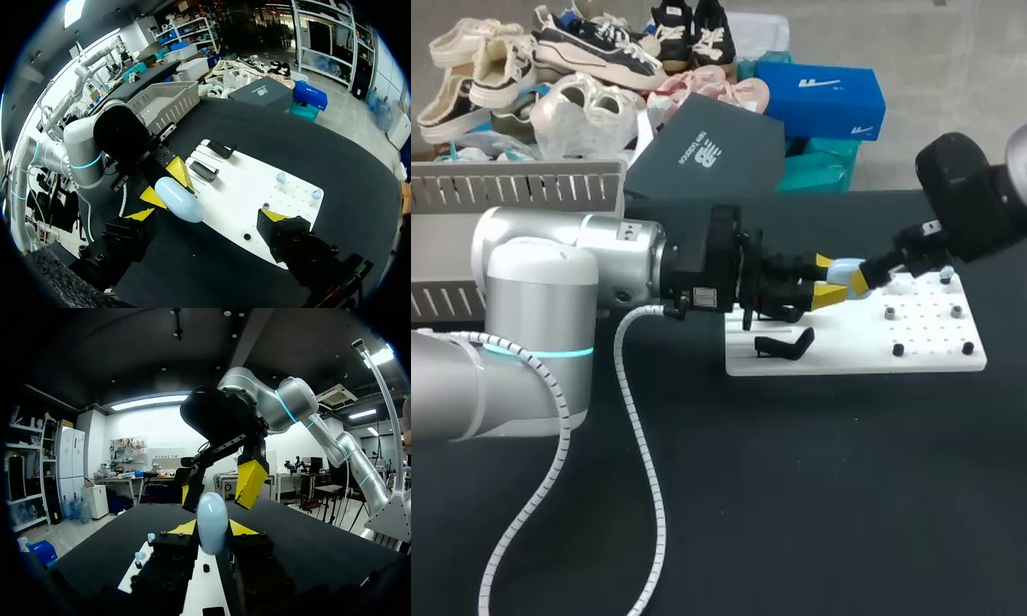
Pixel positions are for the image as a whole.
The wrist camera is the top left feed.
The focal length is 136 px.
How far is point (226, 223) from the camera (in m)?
0.214
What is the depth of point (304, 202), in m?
0.188
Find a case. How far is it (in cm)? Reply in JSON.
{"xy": [178, 199], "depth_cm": 10.2}
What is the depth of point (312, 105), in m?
0.852
